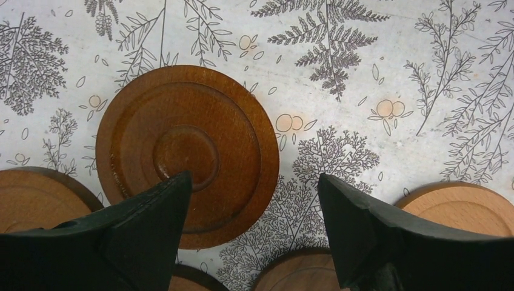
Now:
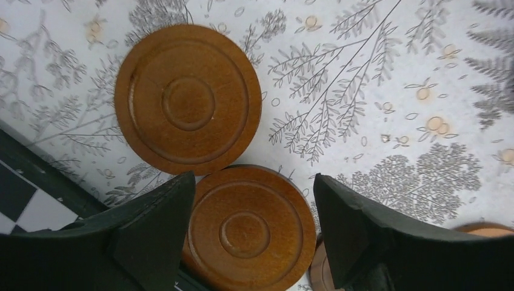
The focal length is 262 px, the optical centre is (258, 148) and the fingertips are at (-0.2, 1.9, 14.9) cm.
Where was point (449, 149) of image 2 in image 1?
[318, 139]
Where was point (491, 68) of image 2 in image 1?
[301, 32]
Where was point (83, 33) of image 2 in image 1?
out of view
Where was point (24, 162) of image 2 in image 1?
out of view
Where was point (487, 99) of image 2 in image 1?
[320, 66]
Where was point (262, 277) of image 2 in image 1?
out of view
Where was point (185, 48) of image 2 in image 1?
out of view
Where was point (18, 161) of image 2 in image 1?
out of view
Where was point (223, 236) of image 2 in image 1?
out of view
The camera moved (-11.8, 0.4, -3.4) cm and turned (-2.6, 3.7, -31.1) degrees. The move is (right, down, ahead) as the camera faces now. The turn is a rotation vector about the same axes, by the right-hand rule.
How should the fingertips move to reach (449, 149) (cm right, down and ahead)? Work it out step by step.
Same point in image 1: (318, 139)
Lens distortion: small
With the camera's turn undone = (318, 139) rotated by (2.6, -3.7, 31.1) degrees = (300, 155)
Shift in x = 300 - 449 = -149 px
Pixels from centre = 300 - 258 = 42 px
Depth = (focal length * move right - pixels from centre * move ahead) / shift = (262 * (-11.8) - 42 * (-3.4)) / (-149) = (-3091.6 - (-142.8)) / (-149) = -2948.8 / (-149) = 19.8 cm
Right of the camera ~ 14.7 cm
Down from the camera ~ 0.1 cm
Offset = (right, down, depth) - fingertips = (14.7, 0.1, 19.8) - (-0.2, 1.9, 14.9) = (14.9, -1.8, 4.9) cm
Between the fingers? no
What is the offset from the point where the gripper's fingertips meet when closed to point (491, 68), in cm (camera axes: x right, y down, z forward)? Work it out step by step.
Same point in image 1: (301, 32)
Lens distortion: small
With the camera's turn undone = (301, 32) rotated by (2.6, -3.7, 31.1) degrees = (342, 55)
Shift in x = 342 - 491 = -149 px
Pixels from centre = 342 - 258 = 84 px
Depth = (focal length * move right - pixels from centre * move ahead) / shift = (262 * (-11.8) - 84 * (-3.4)) / (-149) = (-3091.6 - (-285.6)) / (-149) = -2806 / (-149) = 18.8 cm
Right of the camera ~ 17.0 cm
Down from the camera ~ -5.8 cm
Offset = (right, down, depth) - fingertips = (17.0, -5.8, 18.8) - (-0.2, 1.9, 14.9) = (17.2, -7.7, 3.9) cm
Between the fingers? no
